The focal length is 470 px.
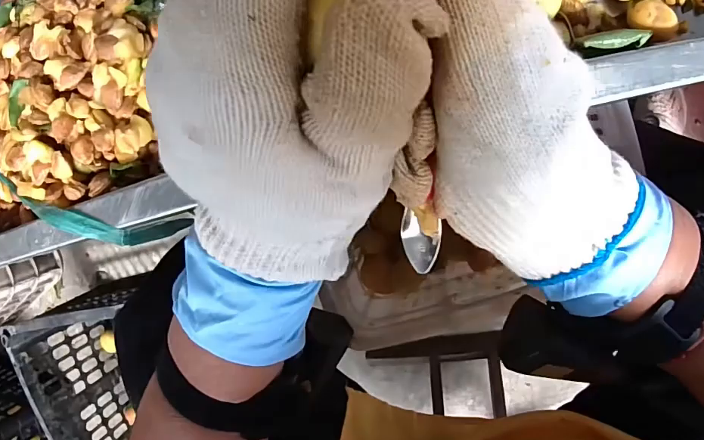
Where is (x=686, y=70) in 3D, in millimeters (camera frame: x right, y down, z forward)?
(201, -88, 217)

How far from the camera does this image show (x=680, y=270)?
0.468ft

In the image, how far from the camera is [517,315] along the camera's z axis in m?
0.198

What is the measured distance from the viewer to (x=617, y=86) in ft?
0.746

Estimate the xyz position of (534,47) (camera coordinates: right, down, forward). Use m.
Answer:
(0.047, -0.045, 0.109)

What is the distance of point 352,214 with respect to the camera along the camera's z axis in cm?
15.2

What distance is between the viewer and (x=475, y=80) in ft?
0.376

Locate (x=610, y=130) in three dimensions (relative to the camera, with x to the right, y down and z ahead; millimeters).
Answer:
(269, -92, 427)

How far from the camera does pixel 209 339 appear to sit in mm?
181

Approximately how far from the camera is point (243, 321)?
6.84 inches

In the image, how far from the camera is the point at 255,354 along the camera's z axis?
182 mm

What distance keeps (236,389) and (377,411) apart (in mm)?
217

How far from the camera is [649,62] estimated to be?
0.222 metres
